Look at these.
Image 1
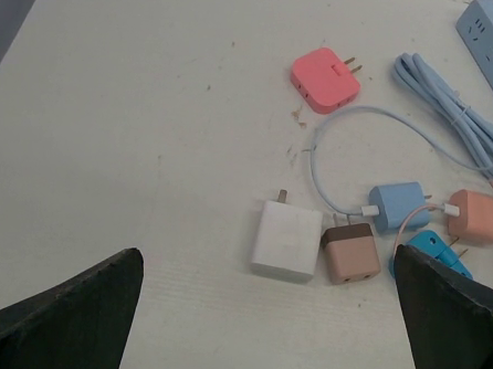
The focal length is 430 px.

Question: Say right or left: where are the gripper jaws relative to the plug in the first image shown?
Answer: Left.

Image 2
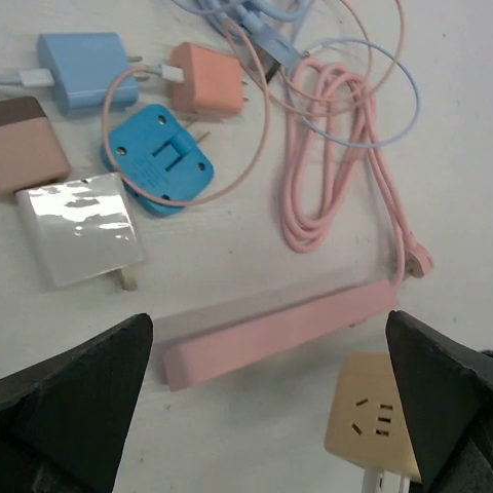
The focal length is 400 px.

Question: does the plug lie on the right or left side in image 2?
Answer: Left.

